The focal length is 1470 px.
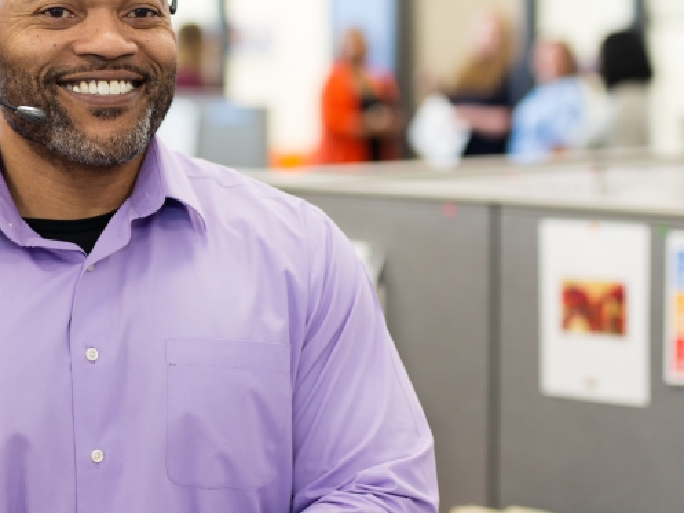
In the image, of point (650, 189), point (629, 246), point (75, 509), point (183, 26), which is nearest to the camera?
point (75, 509)

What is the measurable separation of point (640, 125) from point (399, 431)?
16.1 ft

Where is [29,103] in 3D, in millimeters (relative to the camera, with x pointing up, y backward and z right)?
(129, -1231, -263)

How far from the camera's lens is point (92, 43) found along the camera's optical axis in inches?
47.8

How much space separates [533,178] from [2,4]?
189 centimetres

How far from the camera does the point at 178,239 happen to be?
128 cm

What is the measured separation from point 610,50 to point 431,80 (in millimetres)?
2346

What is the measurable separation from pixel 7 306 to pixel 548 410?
109 cm

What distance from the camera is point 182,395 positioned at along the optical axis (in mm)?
1222

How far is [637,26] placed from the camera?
7.46 m

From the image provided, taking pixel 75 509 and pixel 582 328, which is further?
pixel 582 328

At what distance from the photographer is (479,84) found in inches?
290

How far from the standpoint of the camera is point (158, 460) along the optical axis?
1212 mm

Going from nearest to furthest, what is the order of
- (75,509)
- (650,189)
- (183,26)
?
(75,509)
(650,189)
(183,26)

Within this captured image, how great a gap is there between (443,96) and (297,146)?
158cm

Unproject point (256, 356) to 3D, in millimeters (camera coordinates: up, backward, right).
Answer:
(-85, -1243, -72)

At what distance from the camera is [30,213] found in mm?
1289

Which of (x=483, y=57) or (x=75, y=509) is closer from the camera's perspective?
(x=75, y=509)

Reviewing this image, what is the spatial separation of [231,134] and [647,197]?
9.26ft

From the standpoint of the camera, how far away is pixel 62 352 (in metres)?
1.21

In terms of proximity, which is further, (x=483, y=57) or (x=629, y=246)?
(x=483, y=57)

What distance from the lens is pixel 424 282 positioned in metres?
2.27

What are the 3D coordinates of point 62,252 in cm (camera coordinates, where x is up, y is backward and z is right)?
(0, -124, -24)
